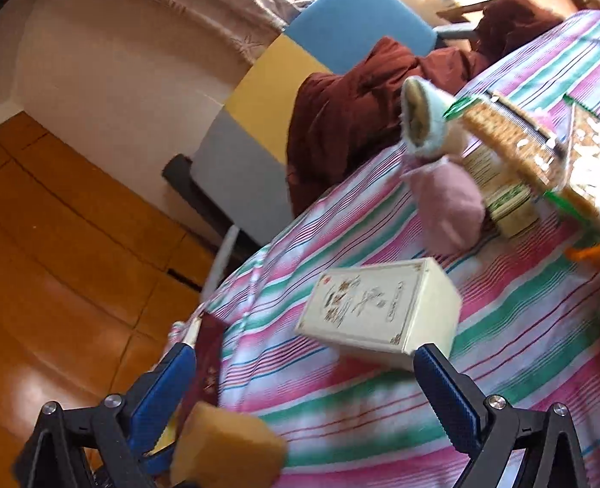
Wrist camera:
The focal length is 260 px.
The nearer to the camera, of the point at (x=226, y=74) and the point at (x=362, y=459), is the point at (x=362, y=459).
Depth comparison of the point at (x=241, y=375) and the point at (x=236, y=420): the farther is the point at (x=241, y=375).
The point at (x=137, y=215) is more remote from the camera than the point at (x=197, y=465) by 125.5 cm.
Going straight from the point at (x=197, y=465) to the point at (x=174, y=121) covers 142.7 cm.
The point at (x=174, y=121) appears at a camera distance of 115.7 cm.
